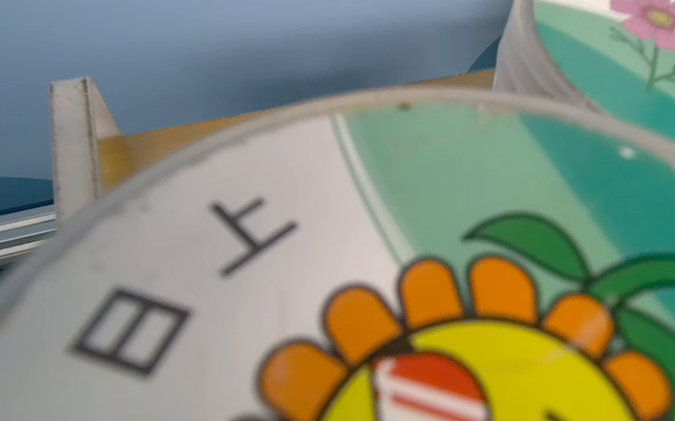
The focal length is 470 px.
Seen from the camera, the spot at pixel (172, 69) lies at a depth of 447 mm.
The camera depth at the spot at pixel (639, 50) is 94 mm.
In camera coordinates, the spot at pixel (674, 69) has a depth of 90 mm.
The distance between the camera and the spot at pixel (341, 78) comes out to 502 mm.
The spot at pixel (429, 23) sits 479 mm from the camera.
